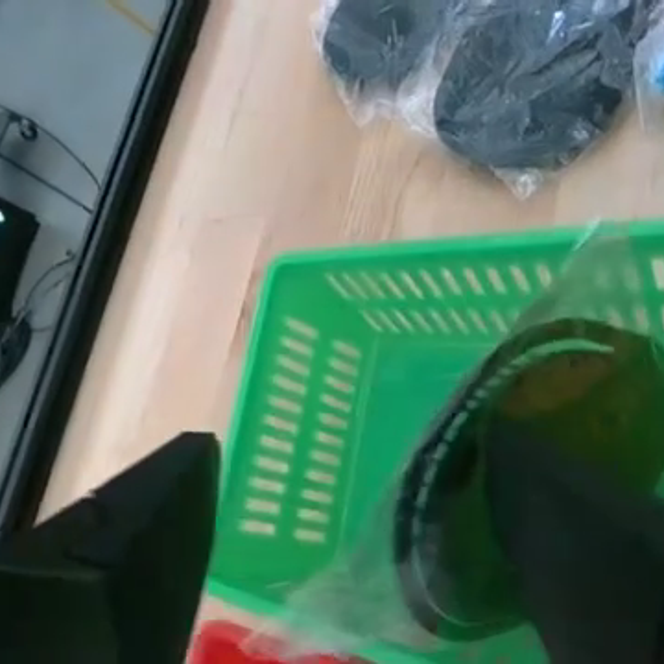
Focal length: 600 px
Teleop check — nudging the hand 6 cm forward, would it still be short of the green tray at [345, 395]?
Yep
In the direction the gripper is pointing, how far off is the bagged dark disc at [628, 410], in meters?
Approximately 0.019 m
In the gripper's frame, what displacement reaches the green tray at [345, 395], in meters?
0.009 m right, 0.042 m down, 0.109 m forward
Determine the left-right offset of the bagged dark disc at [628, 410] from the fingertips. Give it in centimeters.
6.2 cm right
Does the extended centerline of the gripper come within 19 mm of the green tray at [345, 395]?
Nope
